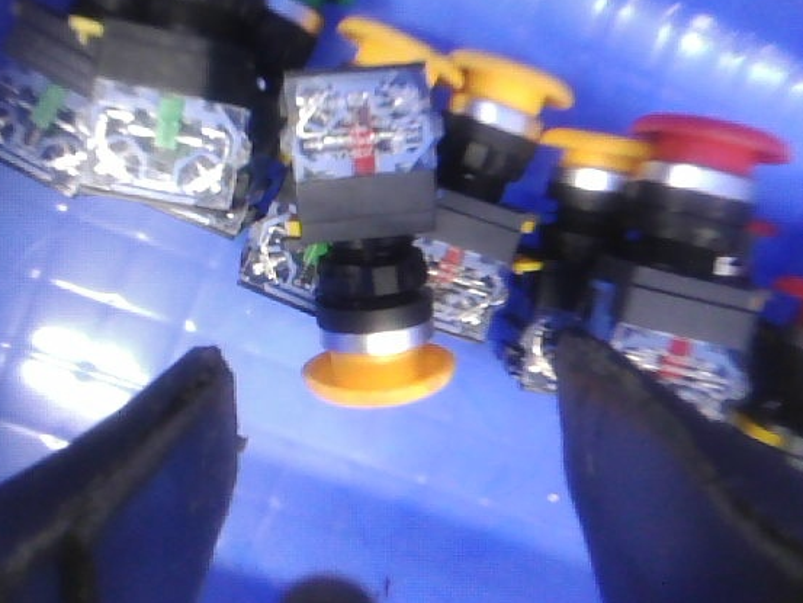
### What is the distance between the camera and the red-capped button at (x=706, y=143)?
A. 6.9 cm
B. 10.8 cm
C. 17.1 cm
C

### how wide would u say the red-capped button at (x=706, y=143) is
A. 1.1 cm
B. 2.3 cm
A

